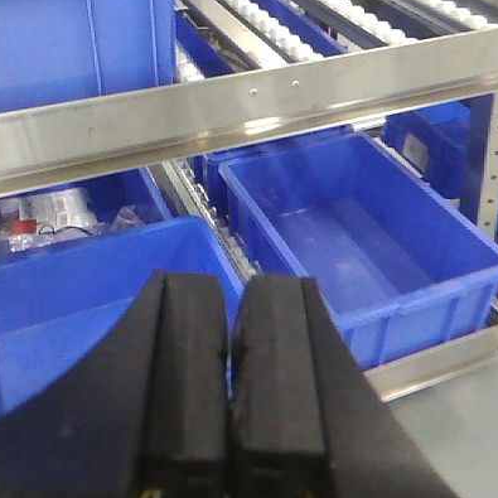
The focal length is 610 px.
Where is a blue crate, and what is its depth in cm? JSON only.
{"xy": [330, 211], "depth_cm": 136.3}
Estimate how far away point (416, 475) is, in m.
0.066
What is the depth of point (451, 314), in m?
1.085
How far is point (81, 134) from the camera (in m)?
0.693
